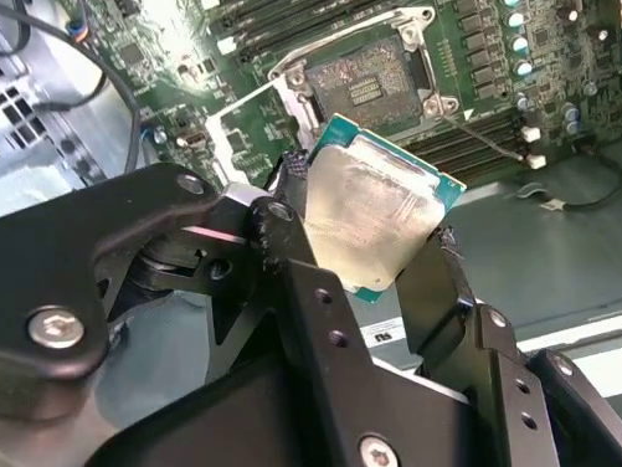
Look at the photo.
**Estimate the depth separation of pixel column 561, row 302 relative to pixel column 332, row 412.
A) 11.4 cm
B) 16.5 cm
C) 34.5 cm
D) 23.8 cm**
B) 16.5 cm

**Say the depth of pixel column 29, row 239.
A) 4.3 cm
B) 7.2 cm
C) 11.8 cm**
B) 7.2 cm

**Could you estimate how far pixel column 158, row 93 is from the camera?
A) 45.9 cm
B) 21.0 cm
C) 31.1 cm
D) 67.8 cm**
C) 31.1 cm

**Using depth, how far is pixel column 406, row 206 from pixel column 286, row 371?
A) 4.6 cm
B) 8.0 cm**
B) 8.0 cm

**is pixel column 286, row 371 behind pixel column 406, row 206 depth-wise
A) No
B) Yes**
A) No

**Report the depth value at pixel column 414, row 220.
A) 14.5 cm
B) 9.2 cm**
A) 14.5 cm

